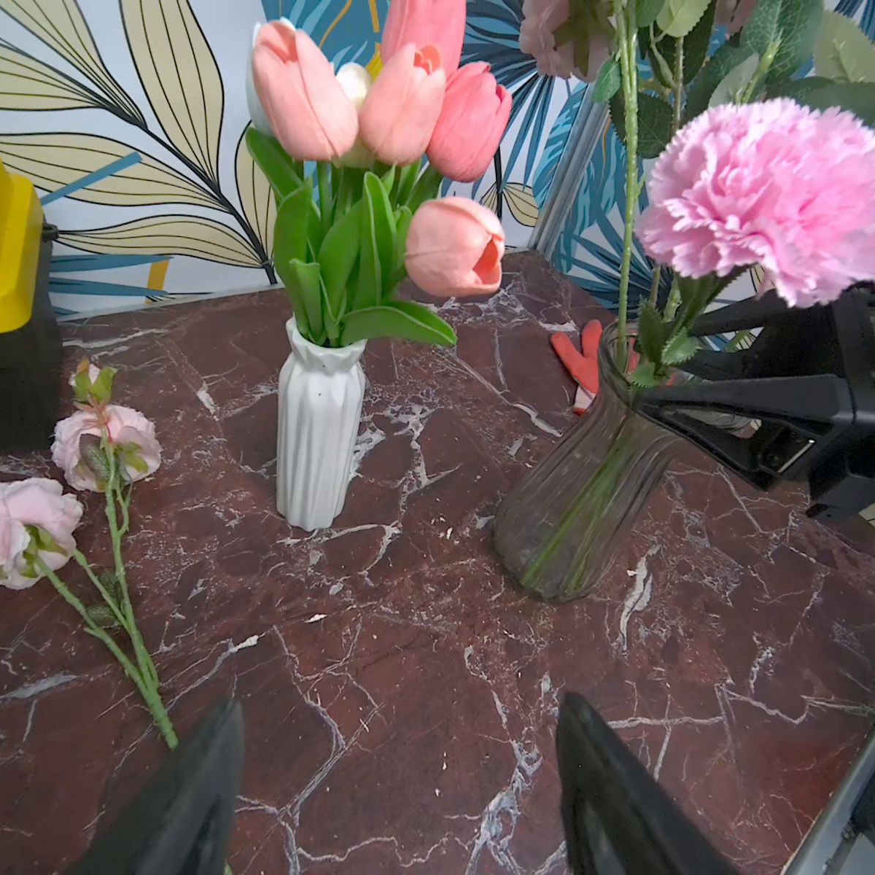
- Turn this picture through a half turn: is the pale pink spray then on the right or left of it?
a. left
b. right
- b. right
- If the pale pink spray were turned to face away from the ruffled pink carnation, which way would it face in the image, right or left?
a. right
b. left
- b. left
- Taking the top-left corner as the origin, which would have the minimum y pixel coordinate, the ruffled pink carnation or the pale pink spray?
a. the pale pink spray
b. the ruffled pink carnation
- b. the ruffled pink carnation
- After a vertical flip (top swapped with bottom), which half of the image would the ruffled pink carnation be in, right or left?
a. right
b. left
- a. right
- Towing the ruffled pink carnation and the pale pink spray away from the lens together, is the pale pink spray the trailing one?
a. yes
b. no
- b. no
